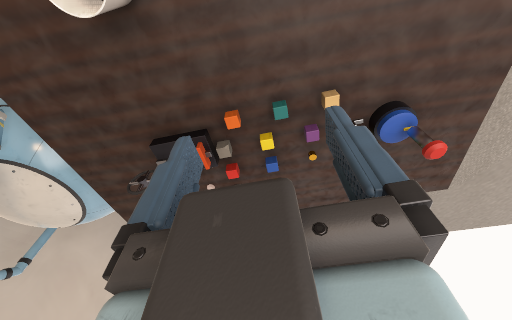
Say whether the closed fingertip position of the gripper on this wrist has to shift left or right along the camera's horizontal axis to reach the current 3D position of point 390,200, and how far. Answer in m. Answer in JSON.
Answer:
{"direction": "right", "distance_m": 0.041}

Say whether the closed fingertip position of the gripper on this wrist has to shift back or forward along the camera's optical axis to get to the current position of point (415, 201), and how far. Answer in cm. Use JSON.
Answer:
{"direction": "back", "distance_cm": 8.2}

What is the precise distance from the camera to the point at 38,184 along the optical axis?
1.968 feet

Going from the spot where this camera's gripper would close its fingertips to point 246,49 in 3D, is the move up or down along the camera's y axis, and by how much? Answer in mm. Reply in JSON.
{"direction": "up", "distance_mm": 179}

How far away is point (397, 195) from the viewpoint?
79 millimetres

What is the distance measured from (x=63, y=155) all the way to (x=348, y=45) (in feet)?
2.202

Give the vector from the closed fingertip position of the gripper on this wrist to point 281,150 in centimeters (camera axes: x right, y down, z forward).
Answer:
(6.0, -0.7, 36.5)

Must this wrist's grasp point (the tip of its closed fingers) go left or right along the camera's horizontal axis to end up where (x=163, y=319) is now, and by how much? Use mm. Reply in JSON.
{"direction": "left", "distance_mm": 18}

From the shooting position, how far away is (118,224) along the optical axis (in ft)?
4.942

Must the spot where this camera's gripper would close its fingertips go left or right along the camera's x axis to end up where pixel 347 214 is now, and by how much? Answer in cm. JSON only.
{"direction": "right", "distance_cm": 2.7}

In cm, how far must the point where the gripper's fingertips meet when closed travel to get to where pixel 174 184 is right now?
6.8

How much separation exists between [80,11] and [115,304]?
36.7cm

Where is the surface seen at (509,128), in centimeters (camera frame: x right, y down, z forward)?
(162.3, -20.2, 138.1)

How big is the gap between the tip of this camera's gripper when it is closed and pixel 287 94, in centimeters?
30.6

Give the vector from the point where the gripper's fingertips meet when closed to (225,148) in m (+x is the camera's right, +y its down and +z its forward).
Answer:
(-0.070, -0.010, 0.324)

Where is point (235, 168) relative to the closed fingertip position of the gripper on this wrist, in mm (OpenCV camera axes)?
(-52, 37, 369)

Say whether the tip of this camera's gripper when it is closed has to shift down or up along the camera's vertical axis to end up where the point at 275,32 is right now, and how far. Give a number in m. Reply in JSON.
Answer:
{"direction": "up", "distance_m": 0.199}

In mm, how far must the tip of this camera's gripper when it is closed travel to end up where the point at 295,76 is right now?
300

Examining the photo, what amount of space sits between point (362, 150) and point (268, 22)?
0.337 m

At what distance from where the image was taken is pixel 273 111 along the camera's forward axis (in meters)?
0.427
